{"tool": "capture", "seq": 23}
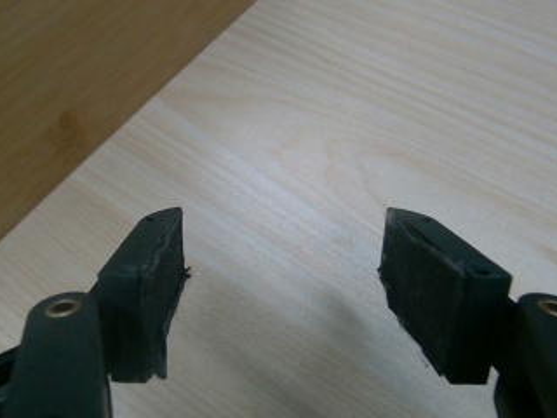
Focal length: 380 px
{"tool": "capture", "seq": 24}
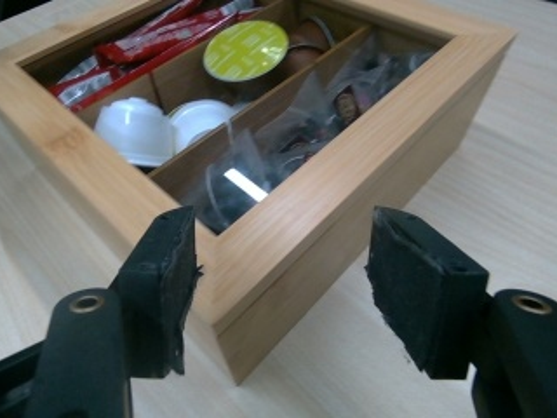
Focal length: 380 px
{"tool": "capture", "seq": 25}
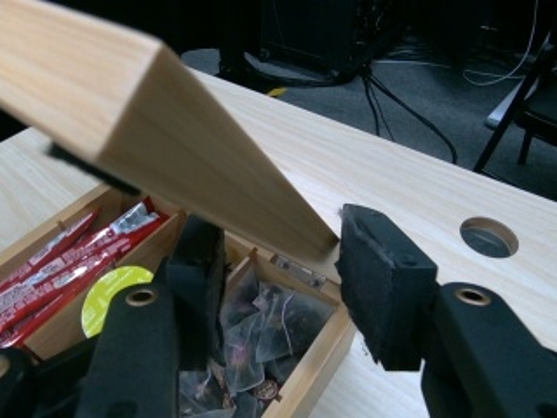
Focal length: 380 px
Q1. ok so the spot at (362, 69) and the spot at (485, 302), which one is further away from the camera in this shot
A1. I'd go with the spot at (362, 69).

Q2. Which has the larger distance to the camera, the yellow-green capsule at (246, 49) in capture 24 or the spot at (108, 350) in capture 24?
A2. That would be the yellow-green capsule at (246, 49) in capture 24.

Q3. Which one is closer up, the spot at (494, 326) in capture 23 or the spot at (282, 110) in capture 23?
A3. The nearer one is the spot at (494, 326) in capture 23.

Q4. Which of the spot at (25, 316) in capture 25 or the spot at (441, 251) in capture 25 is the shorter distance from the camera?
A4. The spot at (25, 316) in capture 25.

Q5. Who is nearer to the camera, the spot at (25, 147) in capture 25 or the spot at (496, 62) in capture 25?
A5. Looks like the spot at (25, 147) in capture 25.

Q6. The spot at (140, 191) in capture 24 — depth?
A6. 151 mm.

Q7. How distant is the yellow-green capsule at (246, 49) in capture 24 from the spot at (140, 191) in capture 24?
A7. roughly 128 mm

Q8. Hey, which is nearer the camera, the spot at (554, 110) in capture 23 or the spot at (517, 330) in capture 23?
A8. Pretty sure it's the spot at (517, 330) in capture 23.

